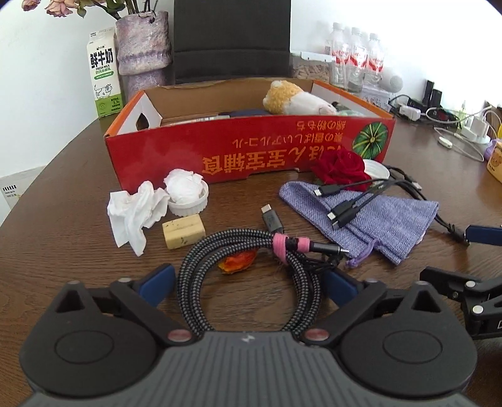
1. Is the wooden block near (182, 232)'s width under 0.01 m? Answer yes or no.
no
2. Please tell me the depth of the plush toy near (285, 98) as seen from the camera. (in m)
about 0.313 m
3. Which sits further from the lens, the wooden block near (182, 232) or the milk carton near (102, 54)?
the milk carton
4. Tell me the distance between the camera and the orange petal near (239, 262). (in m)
about 0.153 m
